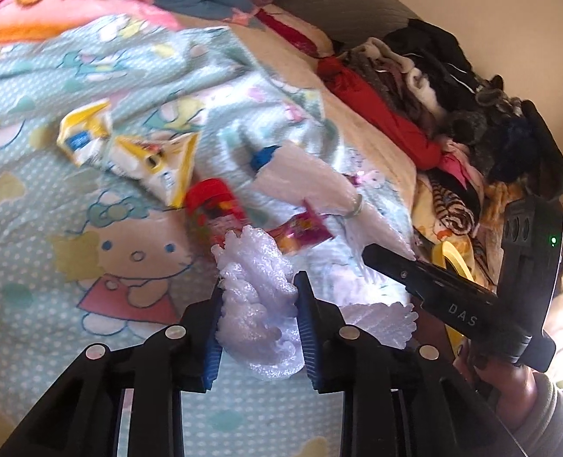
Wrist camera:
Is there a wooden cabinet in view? no
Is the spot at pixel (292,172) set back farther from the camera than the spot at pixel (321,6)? no
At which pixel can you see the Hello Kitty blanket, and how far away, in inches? (42,187), 4.7 inches
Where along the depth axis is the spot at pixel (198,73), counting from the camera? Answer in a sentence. Its depth is about 10.5 inches.
